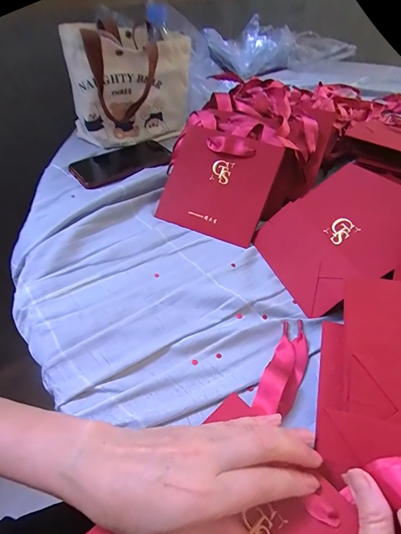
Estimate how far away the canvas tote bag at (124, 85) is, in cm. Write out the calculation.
Endpoints: (62, 50), (191, 50)
Physical size ≈ 23.3 cm
Apparent size = 191 − 62 = 129 px
Focal length ≈ 310 px
Distance = focal length × physical size ÷ apparent size = 310 × 23.3 ÷ 129 = 56.0 cm
